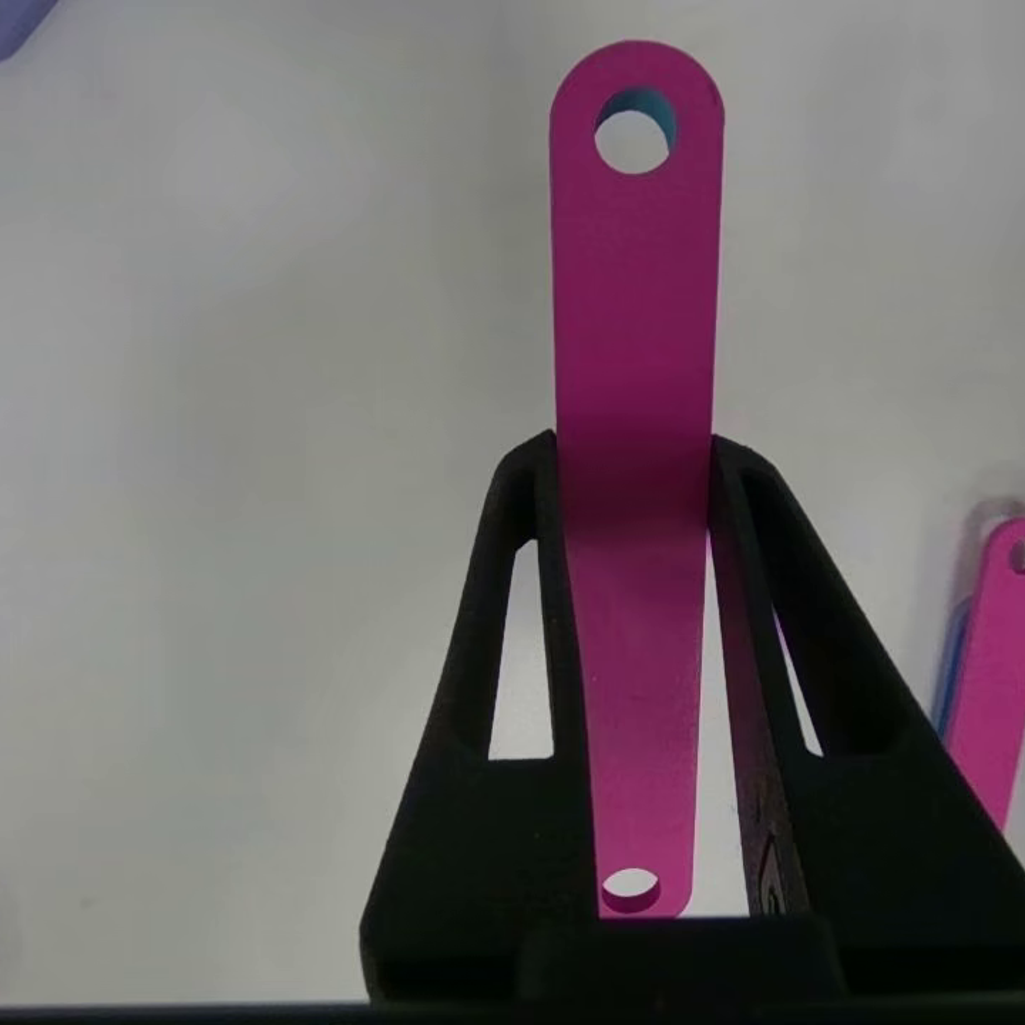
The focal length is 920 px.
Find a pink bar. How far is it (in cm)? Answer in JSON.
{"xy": [632, 218], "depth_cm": 10.6}
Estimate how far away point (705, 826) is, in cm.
23.9
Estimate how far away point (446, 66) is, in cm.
20.5
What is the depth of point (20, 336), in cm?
20.2
